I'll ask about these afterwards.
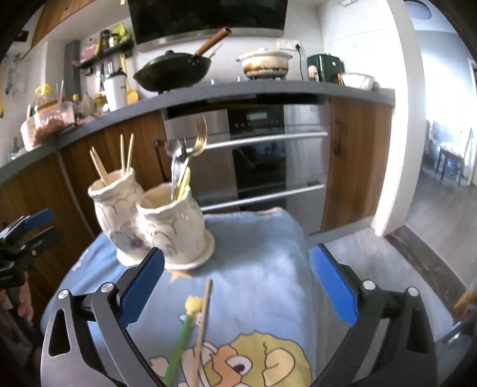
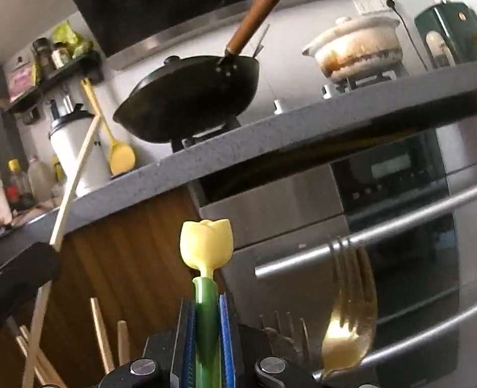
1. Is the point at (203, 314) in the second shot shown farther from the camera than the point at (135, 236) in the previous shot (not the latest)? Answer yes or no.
no
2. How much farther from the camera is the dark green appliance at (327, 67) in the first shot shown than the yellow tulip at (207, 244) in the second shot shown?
65.5cm
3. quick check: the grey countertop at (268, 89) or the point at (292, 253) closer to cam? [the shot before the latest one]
the point at (292, 253)
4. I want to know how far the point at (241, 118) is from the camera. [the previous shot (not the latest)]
54.9cm
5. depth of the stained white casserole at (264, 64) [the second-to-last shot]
64.4cm
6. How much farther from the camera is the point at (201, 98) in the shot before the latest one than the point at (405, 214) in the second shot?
7.3cm
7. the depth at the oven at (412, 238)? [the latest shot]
43.7cm
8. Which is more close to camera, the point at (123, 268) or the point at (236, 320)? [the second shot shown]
the point at (236, 320)
